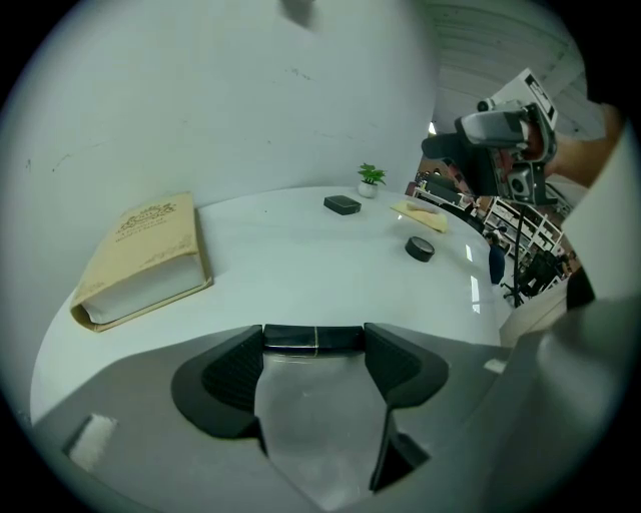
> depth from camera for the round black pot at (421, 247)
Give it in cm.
Approximately 22.1cm.
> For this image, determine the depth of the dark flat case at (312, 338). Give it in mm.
The depth is 92mm.
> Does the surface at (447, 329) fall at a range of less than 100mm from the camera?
no
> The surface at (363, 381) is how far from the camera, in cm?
I'd estimate 9.2cm.
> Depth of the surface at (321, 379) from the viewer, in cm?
About 9.2cm.
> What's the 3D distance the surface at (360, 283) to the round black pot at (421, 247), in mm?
It comes to 139mm.
